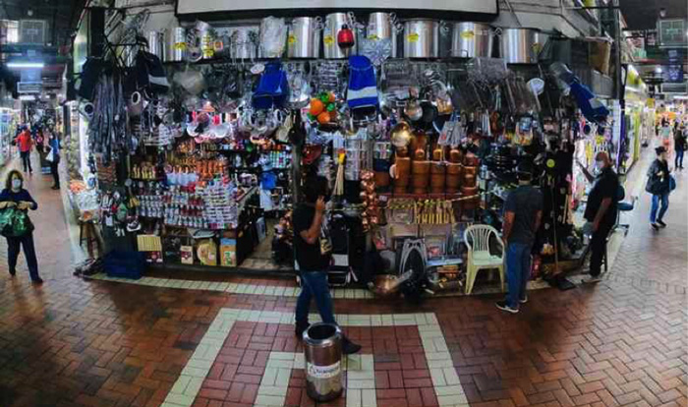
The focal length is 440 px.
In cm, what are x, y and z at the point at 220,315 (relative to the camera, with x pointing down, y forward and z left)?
(139, 554, 154)

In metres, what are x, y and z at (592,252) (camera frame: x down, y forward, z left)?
(0.74, 6.70, -3.75)

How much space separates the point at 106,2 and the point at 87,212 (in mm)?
3891

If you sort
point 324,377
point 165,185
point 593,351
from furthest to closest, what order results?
point 165,185 → point 593,351 → point 324,377

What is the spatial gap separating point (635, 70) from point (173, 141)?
1814 cm

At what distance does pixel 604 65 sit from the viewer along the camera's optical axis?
793 centimetres

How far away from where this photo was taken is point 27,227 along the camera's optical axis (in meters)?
6.60

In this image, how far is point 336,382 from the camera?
3.86m

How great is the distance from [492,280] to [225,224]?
4.07m

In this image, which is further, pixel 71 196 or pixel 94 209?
pixel 71 196

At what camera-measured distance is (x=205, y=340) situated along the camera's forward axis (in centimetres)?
494

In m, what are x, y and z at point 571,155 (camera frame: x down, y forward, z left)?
(-0.73, 6.79, -3.48)

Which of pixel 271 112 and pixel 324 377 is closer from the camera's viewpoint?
pixel 324 377

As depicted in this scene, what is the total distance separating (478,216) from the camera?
666 centimetres

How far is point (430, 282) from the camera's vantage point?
614 cm

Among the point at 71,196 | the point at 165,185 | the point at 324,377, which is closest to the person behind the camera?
the point at 324,377

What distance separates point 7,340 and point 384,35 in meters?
5.90

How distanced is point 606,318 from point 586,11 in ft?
22.9

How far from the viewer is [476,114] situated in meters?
6.35

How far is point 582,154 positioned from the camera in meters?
9.79

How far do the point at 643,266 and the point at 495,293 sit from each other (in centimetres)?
300

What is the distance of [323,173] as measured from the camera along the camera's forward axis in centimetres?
671

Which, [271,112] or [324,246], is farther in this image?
[271,112]
